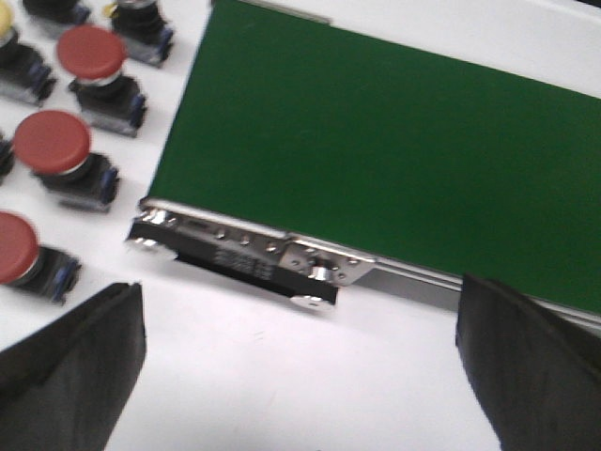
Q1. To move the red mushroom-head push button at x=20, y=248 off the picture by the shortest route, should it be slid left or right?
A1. left

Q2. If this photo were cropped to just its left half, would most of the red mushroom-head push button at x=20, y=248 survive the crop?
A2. yes

